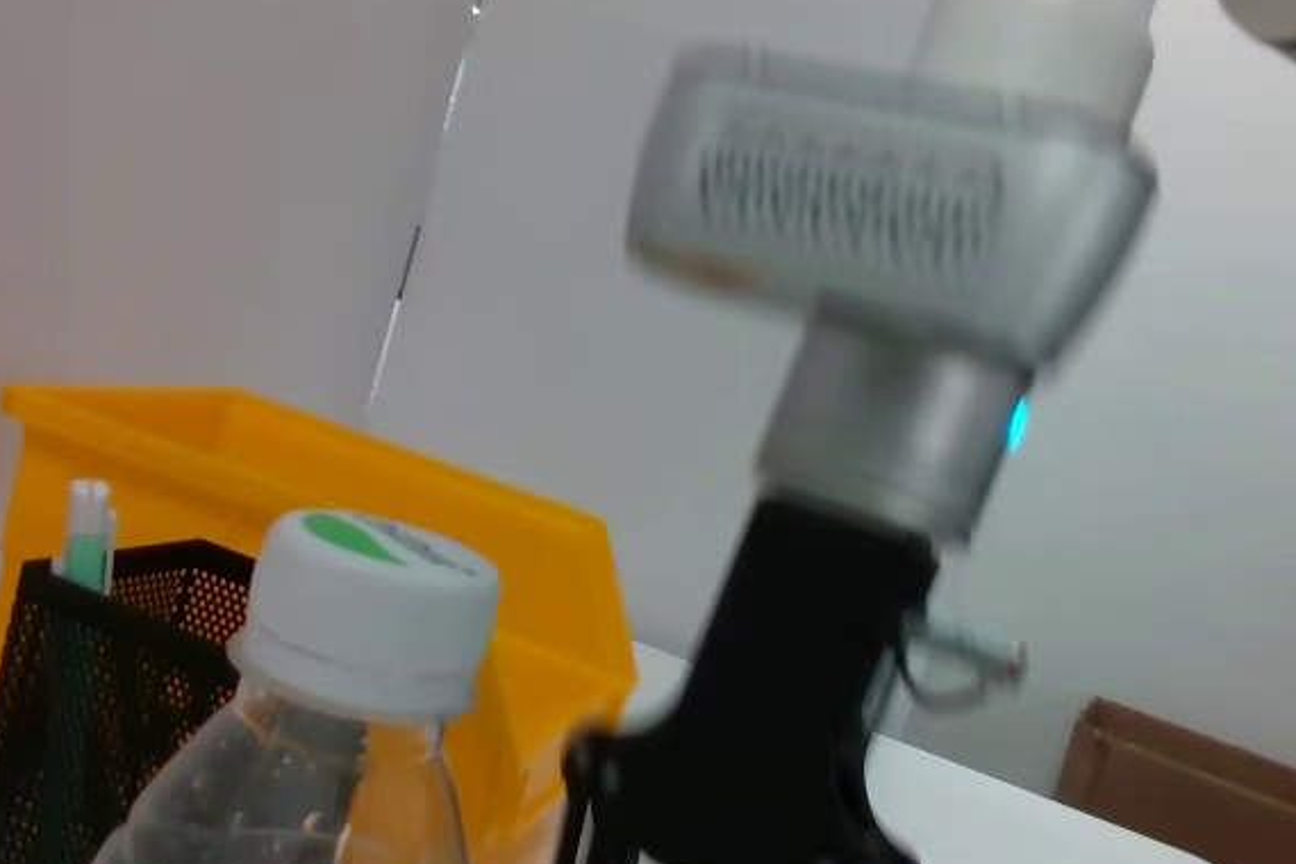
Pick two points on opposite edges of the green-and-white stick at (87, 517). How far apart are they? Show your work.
Actual span ~ 2.7 cm
Endpoints: (83, 586), (90, 479)
Apparent span = sqrt((90 - 83)**2 + (586 - 479)**2) = 107 px
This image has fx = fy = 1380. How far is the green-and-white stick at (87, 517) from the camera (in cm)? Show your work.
Distance from the camera = focal length * actual span / apparent span = 1380 * 2.7 / 107 = 34.8 cm
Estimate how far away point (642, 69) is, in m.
0.859
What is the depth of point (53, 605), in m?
0.343
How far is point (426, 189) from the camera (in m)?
0.898
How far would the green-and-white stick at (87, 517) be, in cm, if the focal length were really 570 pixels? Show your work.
Distance from the camera = focal length * actual span / apparent span = 570 * 2.7 / 107 = 14.4 cm
